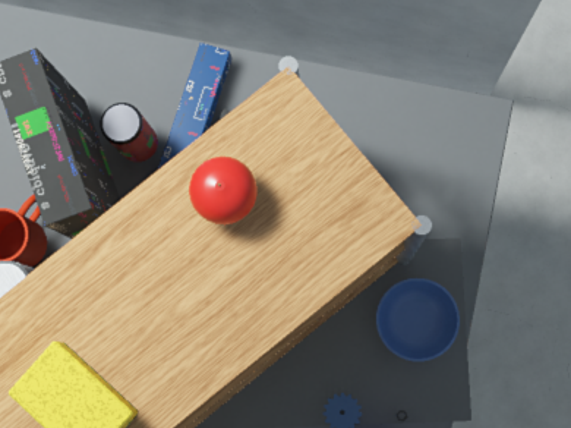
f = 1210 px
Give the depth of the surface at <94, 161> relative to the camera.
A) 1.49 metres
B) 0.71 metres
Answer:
A)
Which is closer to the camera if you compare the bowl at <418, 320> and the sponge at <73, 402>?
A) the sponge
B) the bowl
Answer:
A)
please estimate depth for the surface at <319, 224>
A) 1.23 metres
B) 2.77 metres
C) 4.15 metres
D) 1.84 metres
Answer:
A)
